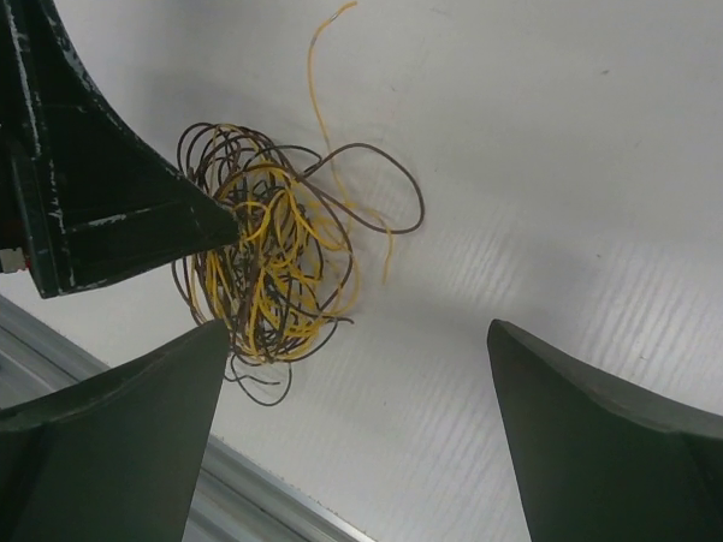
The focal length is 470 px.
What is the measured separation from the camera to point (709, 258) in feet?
0.650

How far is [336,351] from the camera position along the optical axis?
0.839 feet

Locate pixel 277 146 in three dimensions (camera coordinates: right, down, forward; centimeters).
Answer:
(-4.8, -7.1, 27.0)

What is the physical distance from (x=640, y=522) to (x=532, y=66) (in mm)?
209

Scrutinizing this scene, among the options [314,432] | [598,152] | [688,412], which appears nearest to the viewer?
[688,412]

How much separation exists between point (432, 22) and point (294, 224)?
12.6 centimetres

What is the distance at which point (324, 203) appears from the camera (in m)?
0.259

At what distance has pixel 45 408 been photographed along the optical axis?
8.1 centimetres

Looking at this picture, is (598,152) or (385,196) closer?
(598,152)

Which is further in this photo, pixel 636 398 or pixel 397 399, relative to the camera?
pixel 397 399

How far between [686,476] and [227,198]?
0.815 feet

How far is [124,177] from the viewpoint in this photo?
0.569 feet

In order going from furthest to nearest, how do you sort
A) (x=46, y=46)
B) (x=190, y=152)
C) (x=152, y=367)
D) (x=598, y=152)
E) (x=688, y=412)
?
(x=190, y=152)
(x=598, y=152)
(x=46, y=46)
(x=152, y=367)
(x=688, y=412)

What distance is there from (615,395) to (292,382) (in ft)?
0.661

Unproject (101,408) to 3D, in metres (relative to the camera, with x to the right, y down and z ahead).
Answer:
(-0.046, 0.024, 0.082)

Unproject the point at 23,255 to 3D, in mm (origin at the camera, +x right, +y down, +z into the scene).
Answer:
(-115, -5, 157)

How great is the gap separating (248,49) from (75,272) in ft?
0.585

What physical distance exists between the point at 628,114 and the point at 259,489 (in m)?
0.277

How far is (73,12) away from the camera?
1.077 ft

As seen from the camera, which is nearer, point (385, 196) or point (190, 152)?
point (385, 196)

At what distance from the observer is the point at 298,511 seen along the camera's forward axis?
265 millimetres

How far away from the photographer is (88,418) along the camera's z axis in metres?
0.076

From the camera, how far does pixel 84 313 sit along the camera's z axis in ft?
1.054
